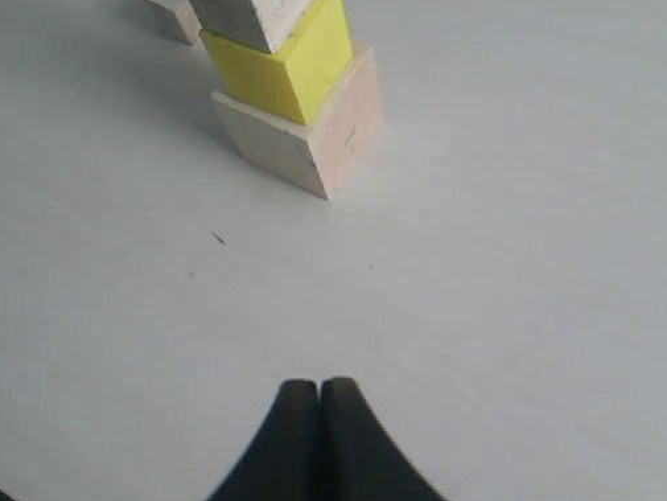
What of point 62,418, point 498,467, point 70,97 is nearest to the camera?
point 498,467

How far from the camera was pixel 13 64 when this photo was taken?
1.908 ft

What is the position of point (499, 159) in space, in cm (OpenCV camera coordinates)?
(11.6, -6.4, 46.1)

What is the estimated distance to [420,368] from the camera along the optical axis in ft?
1.344

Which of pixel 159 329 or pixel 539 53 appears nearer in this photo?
pixel 159 329

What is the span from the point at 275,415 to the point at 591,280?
1.171 ft

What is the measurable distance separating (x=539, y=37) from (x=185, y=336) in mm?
340

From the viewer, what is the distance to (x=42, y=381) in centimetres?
45.1

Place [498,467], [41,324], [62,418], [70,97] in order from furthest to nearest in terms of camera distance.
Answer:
[70,97], [41,324], [62,418], [498,467]

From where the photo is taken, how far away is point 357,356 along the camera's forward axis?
419mm

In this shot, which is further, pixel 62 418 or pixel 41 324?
pixel 41 324

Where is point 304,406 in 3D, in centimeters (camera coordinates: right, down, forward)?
(-0.5, 2.5, 10.3)

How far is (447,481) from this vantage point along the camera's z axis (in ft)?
1.248

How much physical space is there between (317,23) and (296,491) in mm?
323

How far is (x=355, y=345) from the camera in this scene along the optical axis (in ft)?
1.387

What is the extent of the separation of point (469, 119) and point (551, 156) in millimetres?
64

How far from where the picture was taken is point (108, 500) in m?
0.410

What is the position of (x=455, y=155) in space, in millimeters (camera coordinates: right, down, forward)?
(87, -68, 468)

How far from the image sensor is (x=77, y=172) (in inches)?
20.49

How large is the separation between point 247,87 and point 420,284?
16.8 cm

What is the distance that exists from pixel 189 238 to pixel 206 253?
0.76 inches

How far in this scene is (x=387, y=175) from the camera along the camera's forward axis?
0.470 m

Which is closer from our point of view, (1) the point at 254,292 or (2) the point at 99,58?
(1) the point at 254,292
